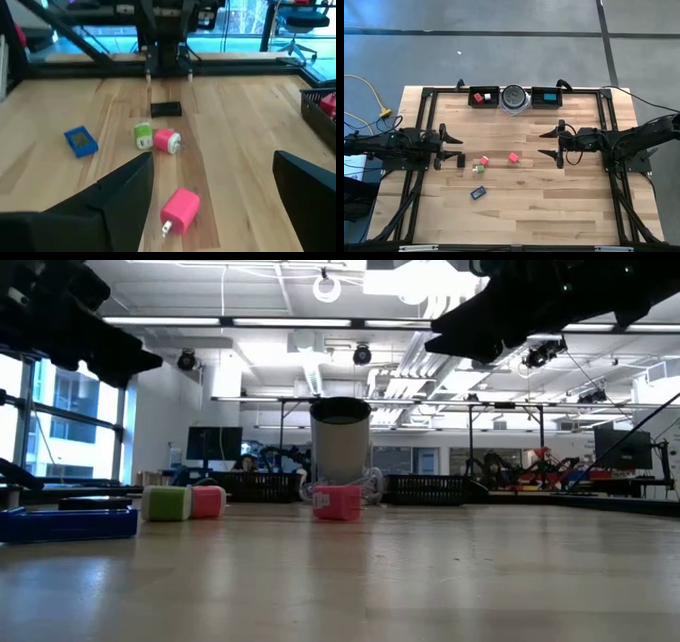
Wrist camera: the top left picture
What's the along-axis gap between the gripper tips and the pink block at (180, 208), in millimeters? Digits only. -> 124
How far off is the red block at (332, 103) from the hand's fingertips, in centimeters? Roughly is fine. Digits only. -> 41
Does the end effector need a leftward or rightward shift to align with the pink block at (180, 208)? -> left
